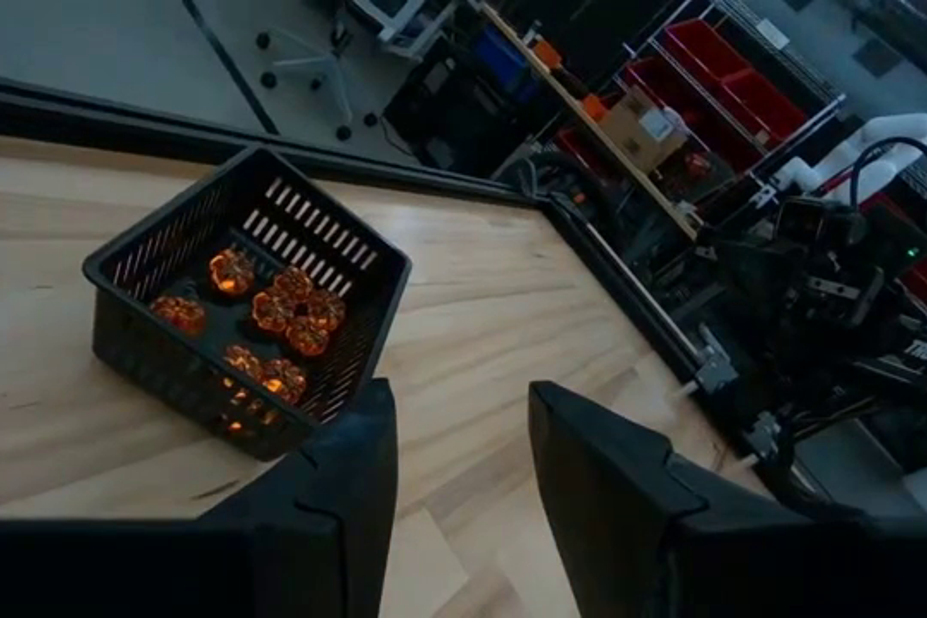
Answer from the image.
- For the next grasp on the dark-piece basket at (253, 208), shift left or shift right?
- Left
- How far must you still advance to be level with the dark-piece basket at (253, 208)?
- 9.0 inches
